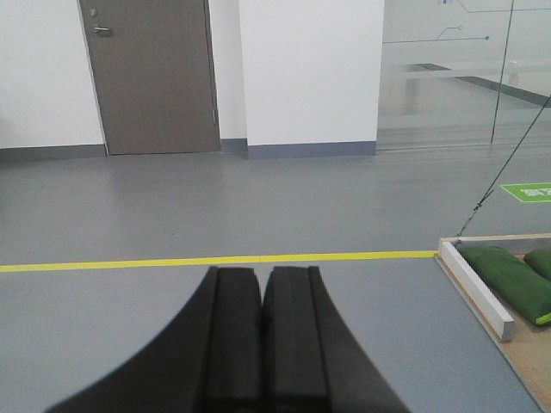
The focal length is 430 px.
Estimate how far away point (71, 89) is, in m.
3.229
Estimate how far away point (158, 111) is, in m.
3.291
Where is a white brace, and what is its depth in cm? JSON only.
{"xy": [474, 288], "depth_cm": 148.6}
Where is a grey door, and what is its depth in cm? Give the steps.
Location: (151, 74)
Edge pixels: (94, 80), (212, 70)
Size in the image = √((212 - 94)² + (80 - 70)²) = 118 px
True size ≈ 88.9 cm
Distance from the camera = focal length · true size / size in the image = 430 · 88.9 / 118 = 324.0 cm
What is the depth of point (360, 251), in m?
1.877
